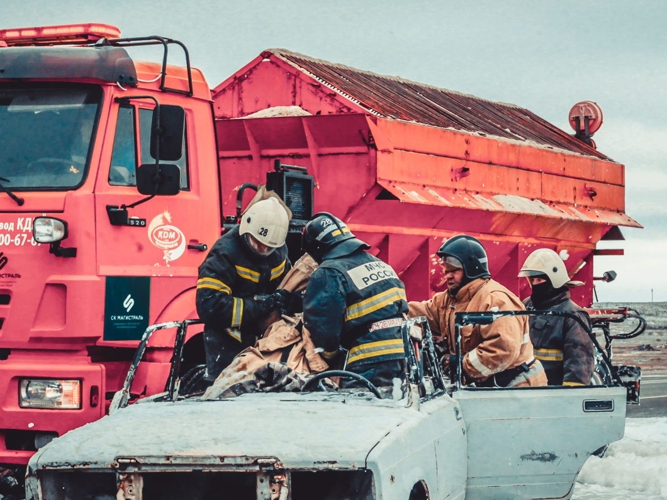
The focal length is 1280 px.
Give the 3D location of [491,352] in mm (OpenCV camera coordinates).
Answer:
(943, 611, 7588)

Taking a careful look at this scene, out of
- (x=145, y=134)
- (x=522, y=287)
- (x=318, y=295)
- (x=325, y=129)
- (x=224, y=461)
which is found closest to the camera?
(x=224, y=461)

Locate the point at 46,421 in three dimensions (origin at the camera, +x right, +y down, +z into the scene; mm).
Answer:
(-1632, 983, 7439)

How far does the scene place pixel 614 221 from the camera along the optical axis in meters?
15.5

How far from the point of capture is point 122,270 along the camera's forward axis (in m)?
7.76

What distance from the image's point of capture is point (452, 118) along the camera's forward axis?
1326 cm

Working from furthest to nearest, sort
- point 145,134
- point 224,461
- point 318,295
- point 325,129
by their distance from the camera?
point 325,129 > point 145,134 > point 318,295 > point 224,461

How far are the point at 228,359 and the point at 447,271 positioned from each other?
1732 millimetres

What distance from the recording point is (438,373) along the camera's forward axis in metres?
6.90

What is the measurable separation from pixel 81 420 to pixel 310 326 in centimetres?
179

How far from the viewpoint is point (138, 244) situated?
7.88 meters

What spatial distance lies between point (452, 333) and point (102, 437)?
3.03 metres

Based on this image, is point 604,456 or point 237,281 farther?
point 604,456

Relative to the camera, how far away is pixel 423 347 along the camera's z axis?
274 inches

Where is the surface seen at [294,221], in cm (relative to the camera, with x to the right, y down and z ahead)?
(-31, -23, 1027)

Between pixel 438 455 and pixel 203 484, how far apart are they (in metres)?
1.19

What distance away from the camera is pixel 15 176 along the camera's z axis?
7882 millimetres

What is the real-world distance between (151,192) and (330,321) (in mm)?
1913

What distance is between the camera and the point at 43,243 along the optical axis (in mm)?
7618

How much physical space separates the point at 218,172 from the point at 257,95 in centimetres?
349

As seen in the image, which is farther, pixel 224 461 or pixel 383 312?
pixel 383 312

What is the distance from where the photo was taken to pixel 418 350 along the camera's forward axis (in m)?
6.66

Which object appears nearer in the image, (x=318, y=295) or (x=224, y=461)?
(x=224, y=461)
